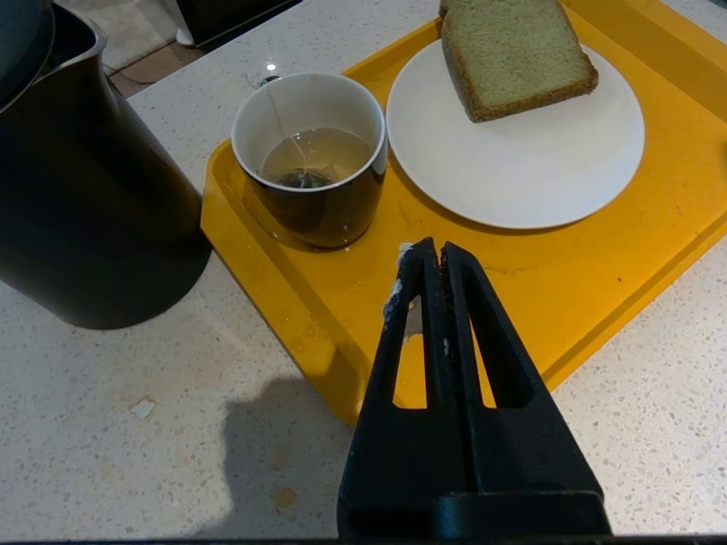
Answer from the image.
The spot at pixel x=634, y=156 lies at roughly 0.362 m from the camera.
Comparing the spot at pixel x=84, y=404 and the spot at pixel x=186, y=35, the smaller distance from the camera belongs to the spot at pixel x=84, y=404.
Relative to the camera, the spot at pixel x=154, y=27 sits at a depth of 1.630 m.
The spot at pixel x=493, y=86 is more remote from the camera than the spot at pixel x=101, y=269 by 0.093 m.
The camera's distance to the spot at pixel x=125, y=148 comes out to 0.269 m.
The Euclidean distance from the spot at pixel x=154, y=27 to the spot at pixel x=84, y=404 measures 1.648 m.
